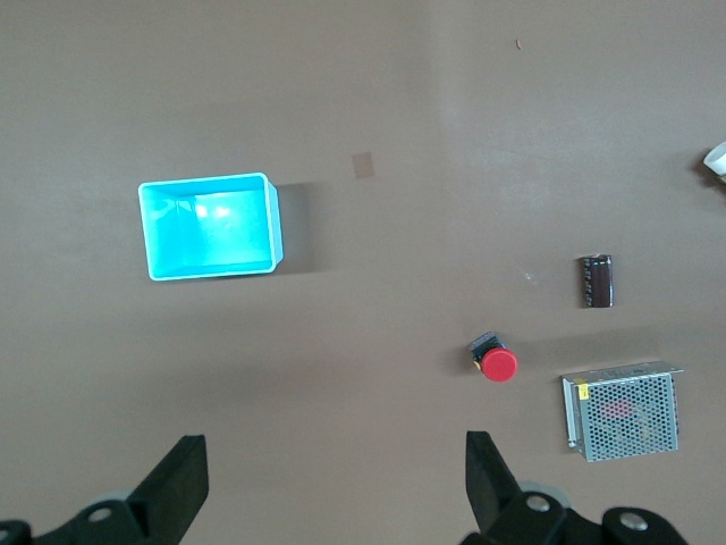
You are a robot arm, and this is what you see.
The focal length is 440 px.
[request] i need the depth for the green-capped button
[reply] The camera can't see the green-capped button from here.
[request] Compute the depth of the spot at pixel x=100, y=82 in camera coordinates.
[reply] Roughly 53.4 centimetres from the viewpoint.
[request] Locate a red button and estimate the distance from the camera (cm).
[reply] x=496, y=360, 47.4 centimetres
